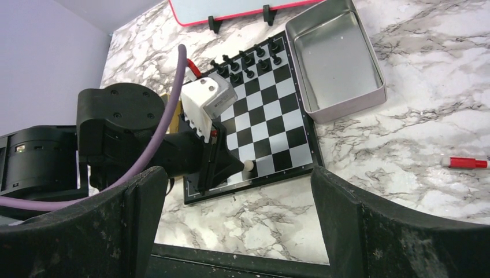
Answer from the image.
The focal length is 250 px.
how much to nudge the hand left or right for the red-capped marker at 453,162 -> Right by 0.254m
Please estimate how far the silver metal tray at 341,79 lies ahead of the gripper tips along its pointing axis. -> 0.259m
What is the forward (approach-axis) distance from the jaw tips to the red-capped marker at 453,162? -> 0.090m
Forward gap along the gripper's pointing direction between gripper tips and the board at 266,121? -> 0.232m
